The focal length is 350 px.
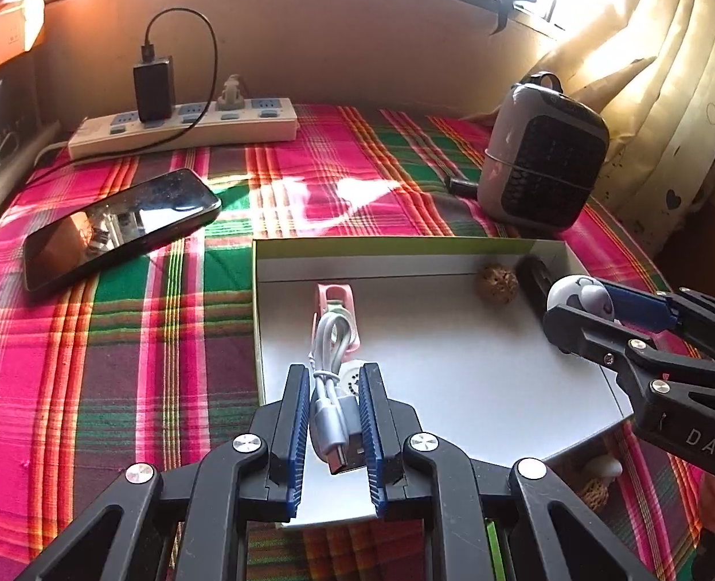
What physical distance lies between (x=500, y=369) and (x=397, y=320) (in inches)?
2.83

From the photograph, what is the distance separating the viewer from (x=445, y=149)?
1.333 ft

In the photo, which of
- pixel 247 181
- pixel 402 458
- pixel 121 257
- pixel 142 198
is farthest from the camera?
pixel 247 181

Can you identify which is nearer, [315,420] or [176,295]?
[315,420]

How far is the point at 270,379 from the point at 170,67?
0.323m

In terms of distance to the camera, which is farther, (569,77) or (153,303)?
(569,77)

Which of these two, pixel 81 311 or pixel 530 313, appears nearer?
pixel 81 311

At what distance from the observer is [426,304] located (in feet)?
0.738

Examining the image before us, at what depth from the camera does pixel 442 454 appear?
0.076 m

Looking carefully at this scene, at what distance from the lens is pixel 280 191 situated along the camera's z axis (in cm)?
27.5

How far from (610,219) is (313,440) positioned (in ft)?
1.653

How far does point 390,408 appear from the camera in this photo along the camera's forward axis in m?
0.096

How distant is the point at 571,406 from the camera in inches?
7.61

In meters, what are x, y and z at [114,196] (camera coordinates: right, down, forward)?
(-0.195, -0.076, 0.229)

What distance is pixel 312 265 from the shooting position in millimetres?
210

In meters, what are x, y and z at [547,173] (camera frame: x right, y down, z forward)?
(0.167, -0.100, 0.264)

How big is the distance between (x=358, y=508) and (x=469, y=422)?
76mm

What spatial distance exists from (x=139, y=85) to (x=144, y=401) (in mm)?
305

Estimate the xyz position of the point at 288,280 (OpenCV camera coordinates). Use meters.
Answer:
(-0.042, -0.006, 0.214)

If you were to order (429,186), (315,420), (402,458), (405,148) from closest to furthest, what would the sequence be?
(402,458)
(315,420)
(429,186)
(405,148)

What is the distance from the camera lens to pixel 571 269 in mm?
246

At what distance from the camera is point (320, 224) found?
26.0 cm

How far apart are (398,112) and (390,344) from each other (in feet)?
1.300
